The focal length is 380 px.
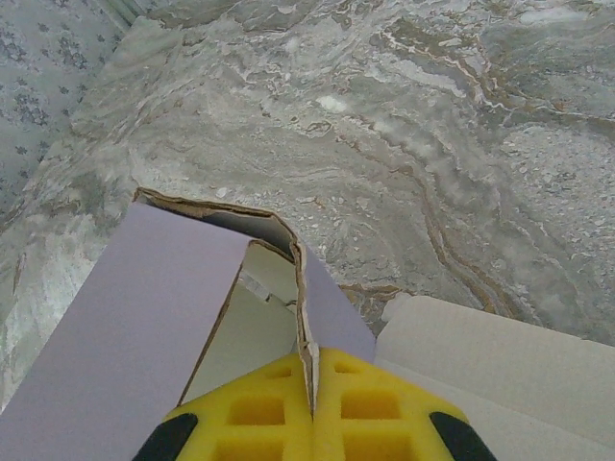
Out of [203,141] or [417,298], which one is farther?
[203,141]

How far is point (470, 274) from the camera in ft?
0.630

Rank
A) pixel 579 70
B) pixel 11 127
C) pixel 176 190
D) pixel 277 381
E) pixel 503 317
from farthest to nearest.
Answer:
pixel 11 127
pixel 176 190
pixel 579 70
pixel 503 317
pixel 277 381

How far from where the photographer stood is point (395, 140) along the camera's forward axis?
0.836 ft

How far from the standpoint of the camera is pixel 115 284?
83mm

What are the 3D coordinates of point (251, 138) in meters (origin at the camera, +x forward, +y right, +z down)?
(0.325, -0.050, -0.080)

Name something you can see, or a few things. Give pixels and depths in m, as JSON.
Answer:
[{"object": "paper box", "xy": [155, 299], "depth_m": 0.078}]

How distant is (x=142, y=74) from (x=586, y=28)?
18.94 inches

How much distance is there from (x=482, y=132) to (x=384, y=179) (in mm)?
65

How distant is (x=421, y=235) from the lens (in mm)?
214

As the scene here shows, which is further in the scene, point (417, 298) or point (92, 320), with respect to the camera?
point (417, 298)

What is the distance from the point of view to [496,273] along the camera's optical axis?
0.612ft

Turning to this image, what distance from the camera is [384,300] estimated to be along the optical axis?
206mm

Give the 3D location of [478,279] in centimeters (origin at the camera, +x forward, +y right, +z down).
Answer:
(18.9, 8.6, 2.5)

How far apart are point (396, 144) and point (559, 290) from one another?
5.16 inches

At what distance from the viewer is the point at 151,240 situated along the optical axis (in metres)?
0.085

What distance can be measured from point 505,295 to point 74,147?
0.519 m

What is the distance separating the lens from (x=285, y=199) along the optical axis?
0.274m
